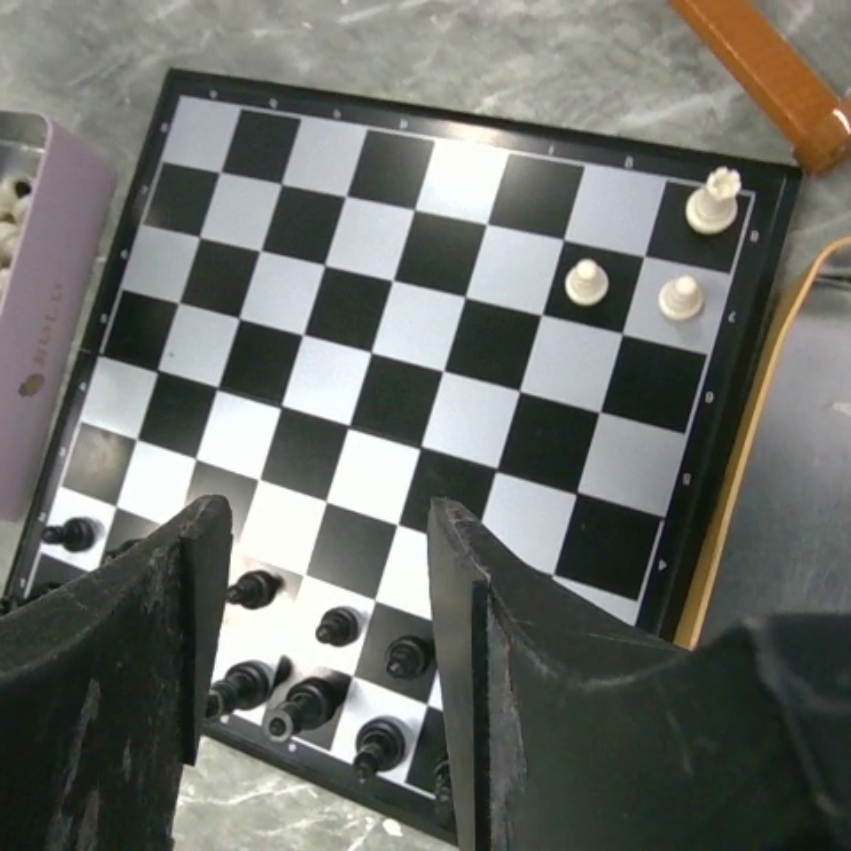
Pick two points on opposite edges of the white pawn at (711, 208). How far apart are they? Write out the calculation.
Actual size ≈ 2.5 cm
Edge pixels: (693, 229), (740, 178)
Size in pixels = sqrt((740 - 693)^2 + (229 - 178)^2) = 69 px
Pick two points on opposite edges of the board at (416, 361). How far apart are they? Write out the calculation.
Actual size ≈ 28.0 cm
Edge pixels: (291, 770), (491, 119)
Size in pixels = sqrt((491 - 291)^2 + (770 - 119)^2) = 681 px
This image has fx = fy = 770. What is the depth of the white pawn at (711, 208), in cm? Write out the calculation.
Distance = focal length * actual size / size in pixels = 770 * 2.5 / 69 = 27.9 cm
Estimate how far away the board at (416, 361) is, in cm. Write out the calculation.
Distance = focal length * actual size / size in pixels = 770 * 28.0 / 681 = 31.7 cm
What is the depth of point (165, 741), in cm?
10.0
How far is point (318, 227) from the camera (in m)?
0.335
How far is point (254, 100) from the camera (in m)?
0.351
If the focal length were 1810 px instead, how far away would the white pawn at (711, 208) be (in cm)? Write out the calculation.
Distance = focal length * actual size / size in pixels = 1810 * 2.5 / 69 = 65.6 cm
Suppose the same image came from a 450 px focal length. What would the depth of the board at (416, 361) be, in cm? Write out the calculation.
Distance = focal length * actual size / size in pixels = 450 * 28.0 / 681 = 18.5 cm
